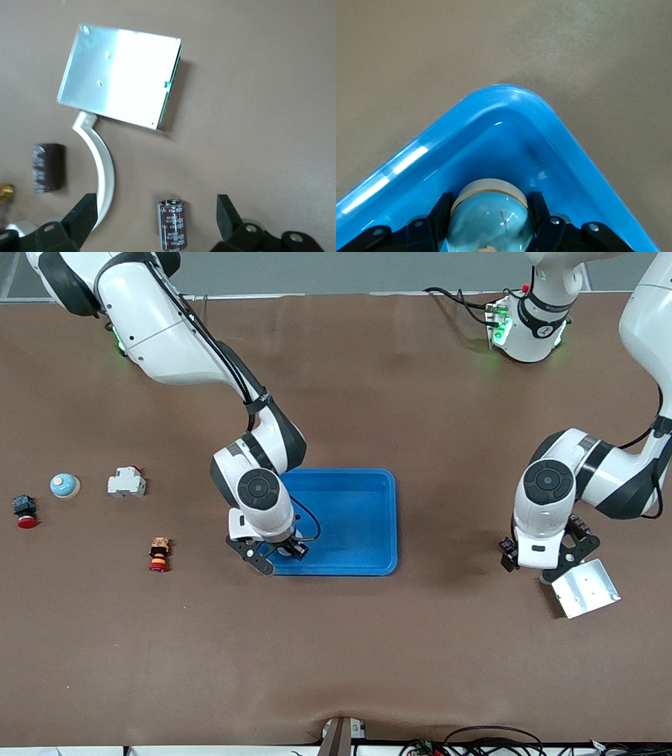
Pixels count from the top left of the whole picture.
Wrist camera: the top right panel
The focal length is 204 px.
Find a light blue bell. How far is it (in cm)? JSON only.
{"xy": [491, 223], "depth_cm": 11.8}
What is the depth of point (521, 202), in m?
0.134
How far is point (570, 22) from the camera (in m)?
0.144
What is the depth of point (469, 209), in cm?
12.3
